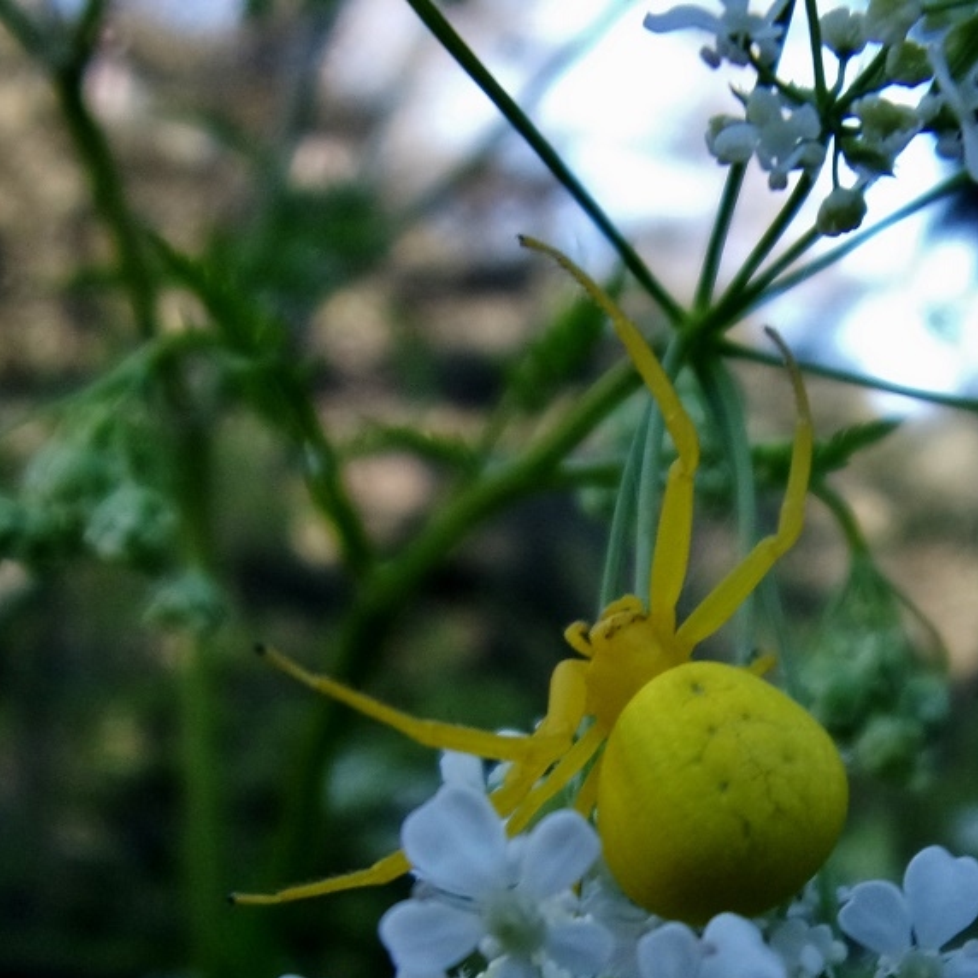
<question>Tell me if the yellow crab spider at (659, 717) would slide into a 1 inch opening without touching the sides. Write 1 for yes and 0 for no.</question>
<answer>1</answer>
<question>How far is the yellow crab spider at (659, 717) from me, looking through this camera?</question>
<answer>It's about 0.061 metres away.</answer>
